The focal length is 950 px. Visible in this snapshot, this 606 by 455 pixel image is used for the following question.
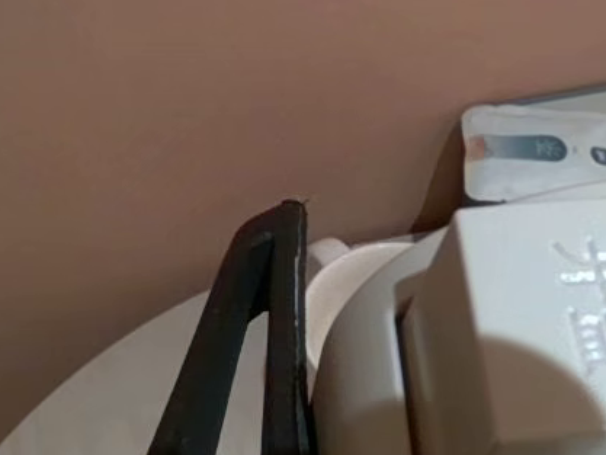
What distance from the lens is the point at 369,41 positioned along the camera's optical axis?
0.469m

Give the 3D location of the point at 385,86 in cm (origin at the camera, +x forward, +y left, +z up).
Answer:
(49.5, -4.3, 7.2)

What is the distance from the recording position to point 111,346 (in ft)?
1.781

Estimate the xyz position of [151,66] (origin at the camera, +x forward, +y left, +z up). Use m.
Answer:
(0.444, 0.070, 0.074)

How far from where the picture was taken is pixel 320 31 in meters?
0.456

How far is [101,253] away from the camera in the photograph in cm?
53.3

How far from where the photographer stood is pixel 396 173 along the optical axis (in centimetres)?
54.9

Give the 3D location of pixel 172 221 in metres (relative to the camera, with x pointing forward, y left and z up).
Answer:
(0.528, 0.072, 0.003)

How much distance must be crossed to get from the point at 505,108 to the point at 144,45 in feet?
0.657

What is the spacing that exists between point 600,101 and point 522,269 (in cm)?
45.8

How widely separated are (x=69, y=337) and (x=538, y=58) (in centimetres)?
32.2

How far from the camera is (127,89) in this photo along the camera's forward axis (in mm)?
450

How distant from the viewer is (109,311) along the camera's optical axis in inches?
22.58

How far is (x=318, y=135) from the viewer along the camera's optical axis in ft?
1.671

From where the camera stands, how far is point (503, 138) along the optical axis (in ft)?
1.637

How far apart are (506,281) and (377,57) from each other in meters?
0.391
